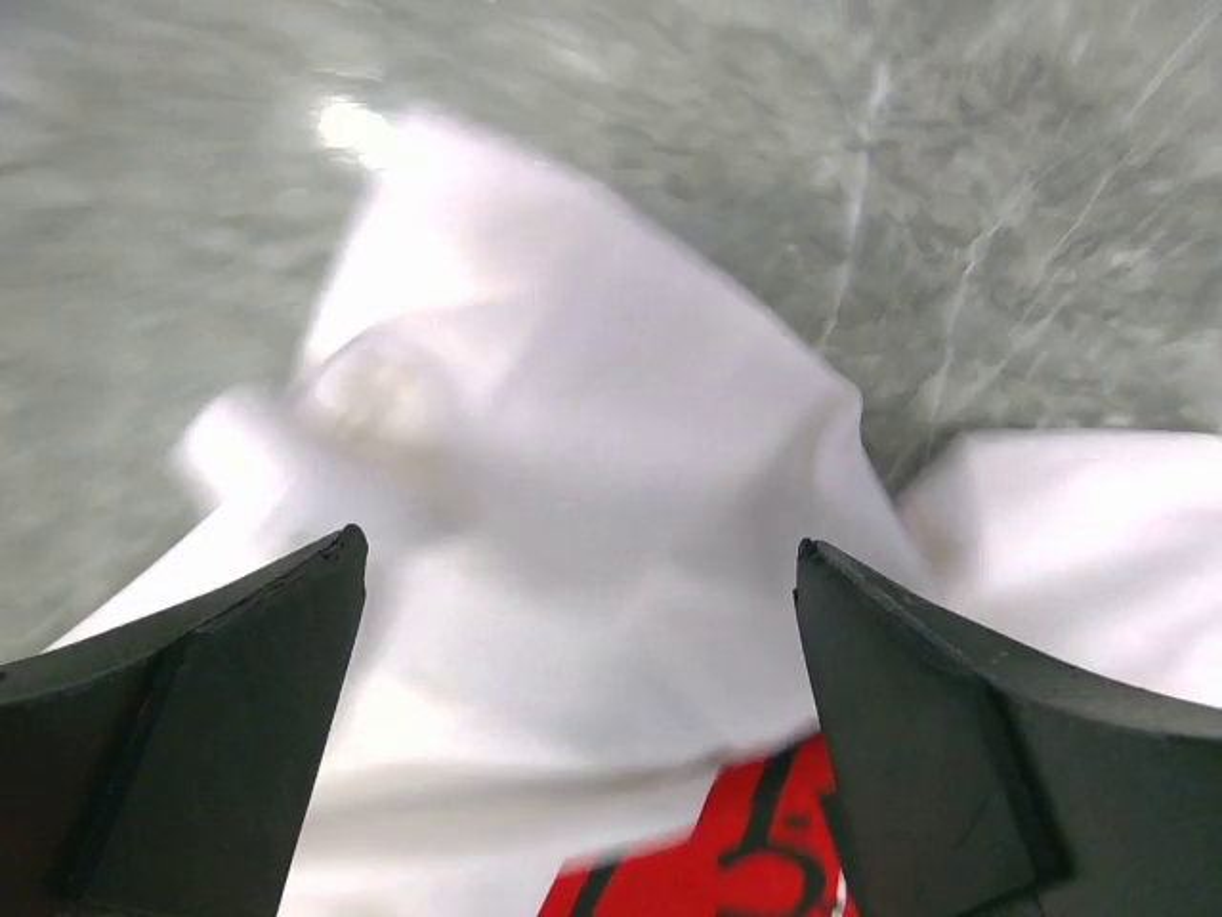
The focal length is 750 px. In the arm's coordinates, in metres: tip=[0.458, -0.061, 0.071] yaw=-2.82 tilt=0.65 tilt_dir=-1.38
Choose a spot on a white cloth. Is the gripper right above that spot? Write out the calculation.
White cloth: at (583, 449)
Going straight down, the gripper lands at: (568, 484)
Gap right in the image ≈ 0.004 m
Gap up in the image ≈ 0.009 m
Image right, in the arm's axes = (cos(yaw), sin(yaw)) = (cos(-2.82), sin(-2.82)) = (-0.949, -0.316)
Image up, in the arm's axes = (-sin(yaw), cos(yaw)) = (0.316, -0.949)
Move = gap right * image right + gap up * image up = 0.004 * (-0.949, -0.316) + 0.009 * (0.316, -0.949) = (-0.001, -0.010) m
Target = tip + move = (0.458, -0.061) + (-0.001, -0.010) = (0.457, -0.071) m
Length of the move = sqrt((-0.001)^2 + (-0.010)^2) = 0.010 m
Lined up (within 0.02 m)? 0.010 < 0.02, so yes
